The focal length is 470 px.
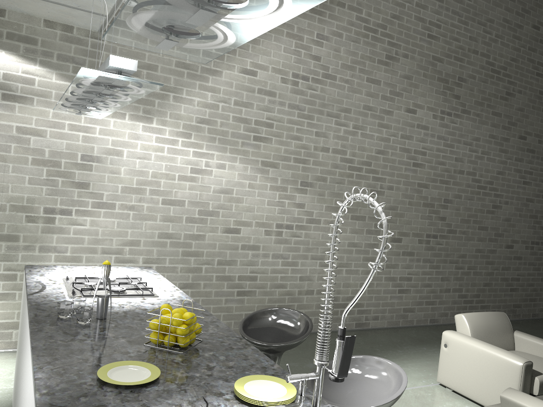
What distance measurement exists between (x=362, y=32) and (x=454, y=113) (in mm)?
1909

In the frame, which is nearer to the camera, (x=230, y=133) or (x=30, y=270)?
(x=30, y=270)

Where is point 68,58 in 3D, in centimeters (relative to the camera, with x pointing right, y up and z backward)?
(-185, 132, -429)

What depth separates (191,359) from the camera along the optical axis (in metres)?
1.90

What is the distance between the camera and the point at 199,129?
194 inches

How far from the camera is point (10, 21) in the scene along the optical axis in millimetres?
4050

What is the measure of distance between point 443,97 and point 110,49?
4.48m

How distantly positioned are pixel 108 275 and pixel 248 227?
3.04m

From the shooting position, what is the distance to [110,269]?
7.54ft

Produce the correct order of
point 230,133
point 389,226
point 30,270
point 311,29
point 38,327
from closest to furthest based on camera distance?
point 38,327 < point 30,270 < point 230,133 < point 311,29 < point 389,226

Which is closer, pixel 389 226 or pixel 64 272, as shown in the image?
pixel 64 272

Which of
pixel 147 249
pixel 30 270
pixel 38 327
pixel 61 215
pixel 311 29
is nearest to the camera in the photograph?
pixel 38 327

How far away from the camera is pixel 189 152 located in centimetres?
489

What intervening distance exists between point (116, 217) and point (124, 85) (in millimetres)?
2970

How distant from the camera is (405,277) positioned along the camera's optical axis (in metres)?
6.49

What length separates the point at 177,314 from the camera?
198cm

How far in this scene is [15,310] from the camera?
423 centimetres

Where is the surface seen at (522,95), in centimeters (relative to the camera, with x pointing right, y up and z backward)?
(394, 170, -739)

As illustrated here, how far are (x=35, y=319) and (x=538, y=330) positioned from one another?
7.35m

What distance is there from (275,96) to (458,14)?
3.22m

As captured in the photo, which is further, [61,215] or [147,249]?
[147,249]

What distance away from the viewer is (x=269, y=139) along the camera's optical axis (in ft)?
17.5

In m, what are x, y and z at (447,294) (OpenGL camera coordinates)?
(2.60, -1.35, -6.92)
